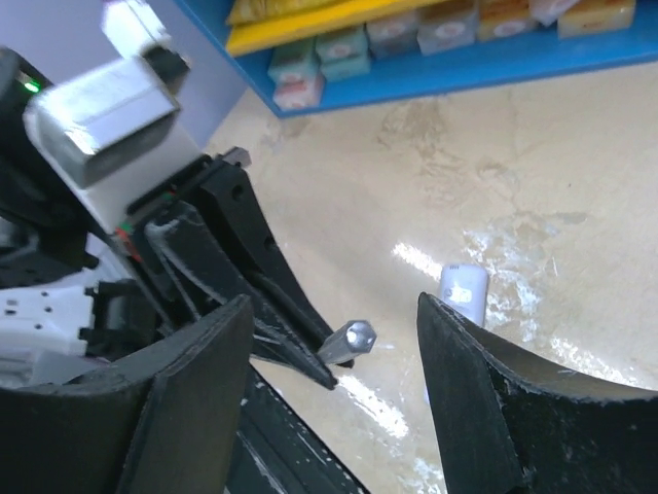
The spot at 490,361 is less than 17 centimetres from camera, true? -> Yes
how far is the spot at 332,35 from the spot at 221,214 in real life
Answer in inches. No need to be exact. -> Around 17 inches.
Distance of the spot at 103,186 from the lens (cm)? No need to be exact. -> It's roughly 17 centimetres from the lens.
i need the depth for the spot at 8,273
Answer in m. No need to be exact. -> 0.25 metres.
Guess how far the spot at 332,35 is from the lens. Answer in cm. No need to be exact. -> It's 54 centimetres away.
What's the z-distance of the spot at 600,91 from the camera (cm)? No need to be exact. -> Somewhere near 42 centimetres.
